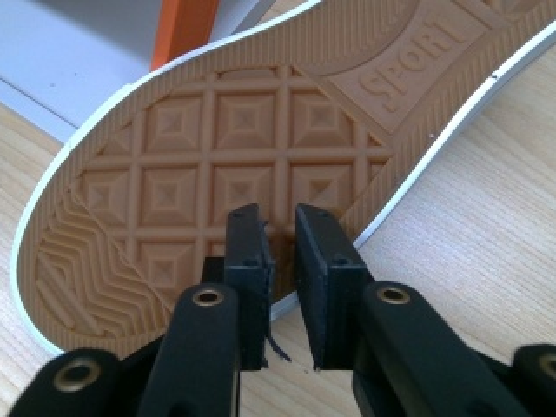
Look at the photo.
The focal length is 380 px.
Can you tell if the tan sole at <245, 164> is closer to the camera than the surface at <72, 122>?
Yes
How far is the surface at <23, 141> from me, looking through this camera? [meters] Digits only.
0.174
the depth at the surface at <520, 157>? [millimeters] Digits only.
189
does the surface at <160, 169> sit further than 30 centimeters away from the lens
No
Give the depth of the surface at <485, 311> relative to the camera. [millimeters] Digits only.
166
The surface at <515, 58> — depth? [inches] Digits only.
4.6
